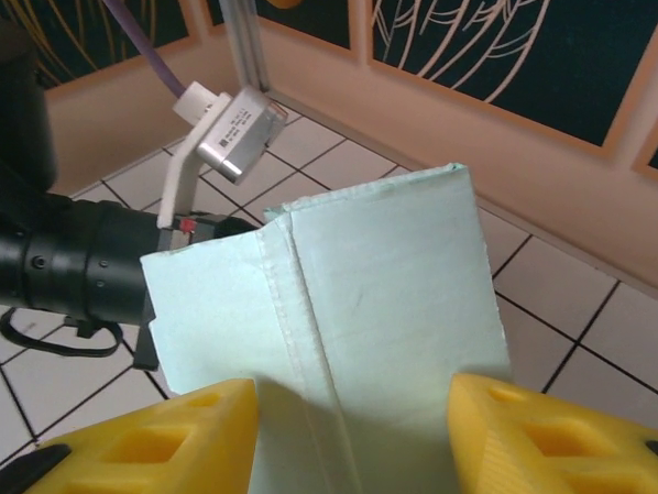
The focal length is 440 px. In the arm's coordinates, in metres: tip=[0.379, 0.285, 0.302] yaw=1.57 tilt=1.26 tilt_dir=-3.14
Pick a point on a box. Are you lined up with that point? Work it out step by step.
Box: pixel (376, 302)
Where the gripper would land if it went straight down: (352, 399)
Offset right in the image: about 0.005 m
Offset up in the image: about 0.012 m
Image right, in the arm's axes = (cos(yaw), sin(yaw)) = (cos(1.57), sin(1.57)) = (0.001, 1.000)
Image up, in the arm's axes = (-sin(yaw), cos(yaw)) = (-1.000, 0.001)
Move = offset right * image right + offset up * image up = 0.005 * (0.001, 1.000) + 0.012 * (-1.000, 0.001) = (-0.012, 0.005) m
Goal = tip + move = (0.379, 0.285) + (-0.012, 0.005) = (0.367, 0.290) m
Distance to move = sqrt((-0.012)^2 + 0.005^2) = 0.013 m
Lined up (within 0.02 m)? 0.013 < 0.02, so yes
